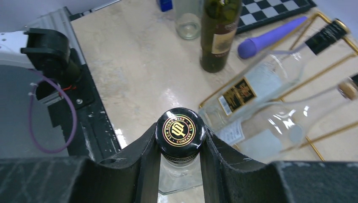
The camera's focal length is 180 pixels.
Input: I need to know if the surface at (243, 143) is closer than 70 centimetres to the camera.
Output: yes
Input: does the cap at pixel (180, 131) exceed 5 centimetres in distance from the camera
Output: yes
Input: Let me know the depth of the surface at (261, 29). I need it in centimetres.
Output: Its depth is about 53.6 centimetres.
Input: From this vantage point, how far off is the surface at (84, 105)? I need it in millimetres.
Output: It's 463 millimetres away.
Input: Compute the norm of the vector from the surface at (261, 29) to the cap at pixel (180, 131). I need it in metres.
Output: Looks like 0.544 metres.
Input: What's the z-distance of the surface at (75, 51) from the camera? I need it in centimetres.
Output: That's 53.6 centimetres.
